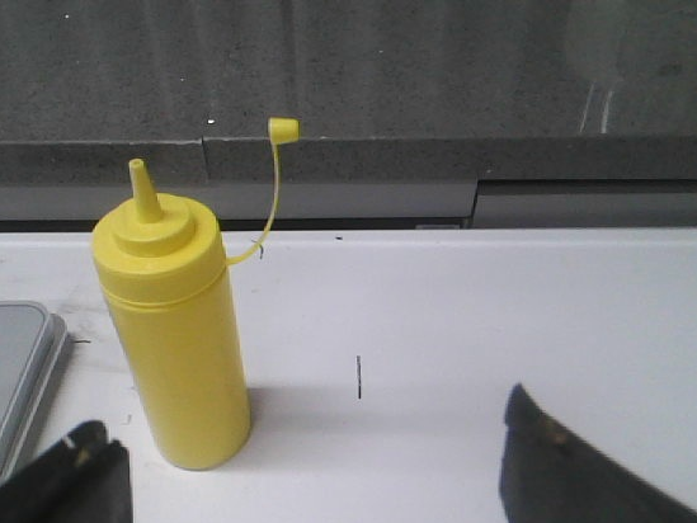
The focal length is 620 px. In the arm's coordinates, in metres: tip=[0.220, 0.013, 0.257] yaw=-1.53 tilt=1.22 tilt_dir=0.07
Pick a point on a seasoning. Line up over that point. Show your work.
Seasoning: at (177, 349)
Going straight down, the gripper lands: below the picture
Error right in the picture ~ -0.074 m
Error up in the picture ~ 0.148 m
Picture right, in the arm's axes = (cos(yaw), sin(yaw)) = (cos(-1.53), sin(-1.53)) = (0.041, -0.999)
Picture up, in the arm's axes = (-sin(yaw), cos(yaw)) = (0.999, 0.041)
Move = error right * picture right + error up * picture up = -0.074 * (0.041, -0.999) + 0.148 * (0.999, 0.041) = (0.145, 0.080) m
Goal = tip + move = (0.220, 0.013) + (0.145, 0.080) = (0.365, 0.093) m
Distance to move = sqrt(0.145**2 + 0.080**2) = 0.166 m
Lined up before moving (within 0.02 m)? 0.166 >= 0.02, so no
